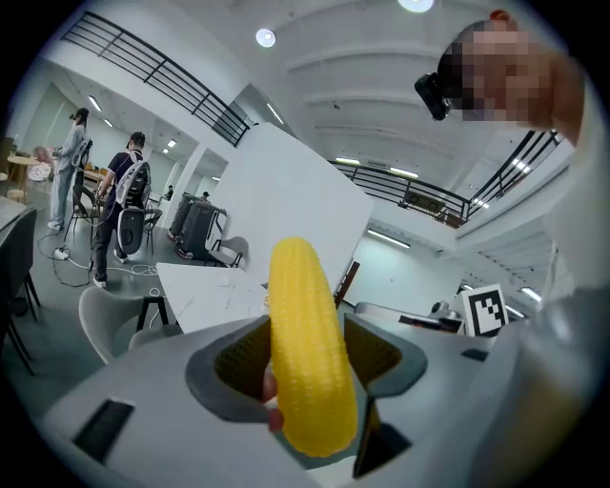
The real-world distance between point column 328, row 267 and point column 390, row 137 is approximately 5.6 meters.
The real-world distance between point column 258, row 269 and point column 292, row 200 is approximately 1.2 meters.
The real-world distance between point column 206, row 163 and point column 370, row 153 is approximately 7.3 meters.
Looking at point column 258, row 269 and point column 370, row 153, the one further back is point column 370, row 153.
The scene depth at point column 390, row 137 is 4.1 meters.
